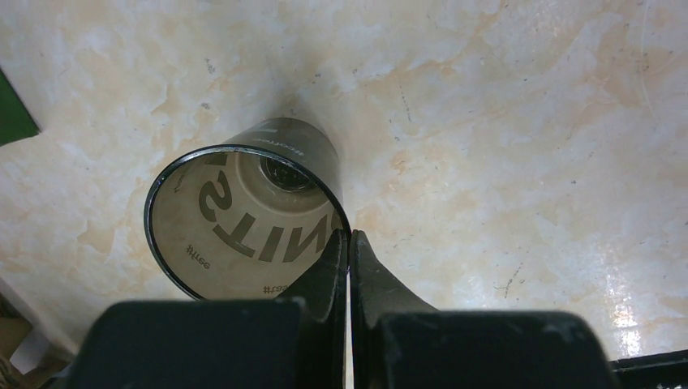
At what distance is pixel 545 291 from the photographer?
0.806ft

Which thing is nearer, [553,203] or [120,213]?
[553,203]

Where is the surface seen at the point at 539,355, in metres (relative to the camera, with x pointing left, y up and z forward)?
(-0.017, -0.014, 0.030)

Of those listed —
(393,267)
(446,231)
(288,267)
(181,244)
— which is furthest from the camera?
(393,267)

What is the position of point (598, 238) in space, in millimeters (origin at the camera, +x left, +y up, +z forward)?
(-159, -28, 222)

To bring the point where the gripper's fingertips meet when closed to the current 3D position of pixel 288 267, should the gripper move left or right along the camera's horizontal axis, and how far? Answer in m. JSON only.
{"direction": "left", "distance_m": 0.032}

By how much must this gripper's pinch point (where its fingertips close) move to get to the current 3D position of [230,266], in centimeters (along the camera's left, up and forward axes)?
(5.9, -1.6, 2.4)

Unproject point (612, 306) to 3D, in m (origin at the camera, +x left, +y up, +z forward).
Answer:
(-0.184, -0.078, 0.242)

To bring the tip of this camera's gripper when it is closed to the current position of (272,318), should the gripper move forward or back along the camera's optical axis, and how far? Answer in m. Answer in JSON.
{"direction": "back", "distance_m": 0.116}

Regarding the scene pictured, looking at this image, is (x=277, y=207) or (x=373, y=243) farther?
(x=373, y=243)

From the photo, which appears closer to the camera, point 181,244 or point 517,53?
point 181,244

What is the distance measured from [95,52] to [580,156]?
307 mm

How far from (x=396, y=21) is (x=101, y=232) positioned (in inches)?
11.23

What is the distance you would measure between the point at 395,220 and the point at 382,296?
0.161 metres

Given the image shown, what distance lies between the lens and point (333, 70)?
204 mm

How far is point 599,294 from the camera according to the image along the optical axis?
240 millimetres

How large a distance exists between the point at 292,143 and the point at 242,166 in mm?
65

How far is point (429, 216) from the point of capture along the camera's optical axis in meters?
0.235

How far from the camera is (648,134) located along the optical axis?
0.627 feet

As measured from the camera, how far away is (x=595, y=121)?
0.633ft

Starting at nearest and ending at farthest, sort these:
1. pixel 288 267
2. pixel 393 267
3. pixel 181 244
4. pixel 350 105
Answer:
1. pixel 181 244
2. pixel 288 267
3. pixel 350 105
4. pixel 393 267

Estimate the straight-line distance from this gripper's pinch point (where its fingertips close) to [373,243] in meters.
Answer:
0.105

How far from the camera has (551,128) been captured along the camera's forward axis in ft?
0.651

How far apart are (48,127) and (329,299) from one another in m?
0.289

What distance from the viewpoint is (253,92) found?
0.715 ft

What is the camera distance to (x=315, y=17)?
0.635 feet

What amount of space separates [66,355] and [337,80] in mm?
425
